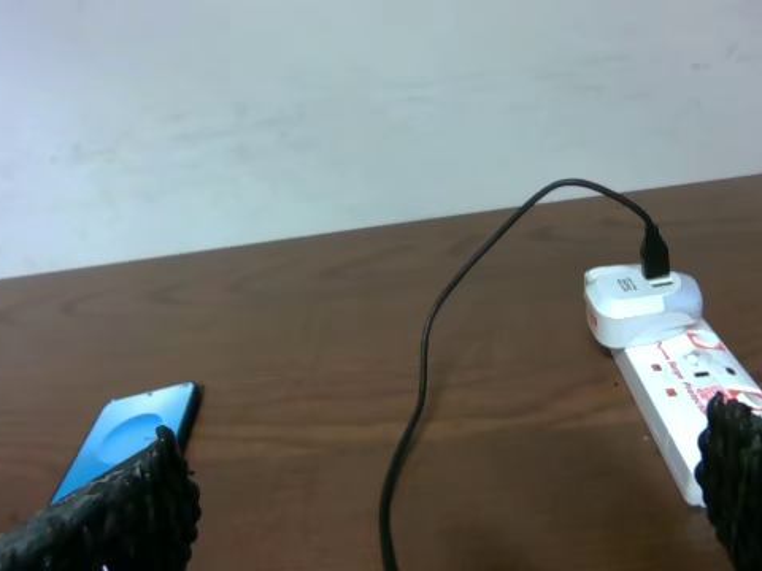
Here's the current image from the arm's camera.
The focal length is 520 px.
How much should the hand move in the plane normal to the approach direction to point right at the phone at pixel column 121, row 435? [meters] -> left 0.218 meters; down 0.177 meters
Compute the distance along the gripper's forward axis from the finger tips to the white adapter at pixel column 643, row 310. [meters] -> 0.214 meters
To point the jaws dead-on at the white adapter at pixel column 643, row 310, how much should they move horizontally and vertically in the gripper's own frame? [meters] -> right 0.132 meters; down 0.077 meters
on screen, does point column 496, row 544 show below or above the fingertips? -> below
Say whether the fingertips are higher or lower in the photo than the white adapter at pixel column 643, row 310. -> lower
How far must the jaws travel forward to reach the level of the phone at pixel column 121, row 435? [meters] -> 0.210 meters
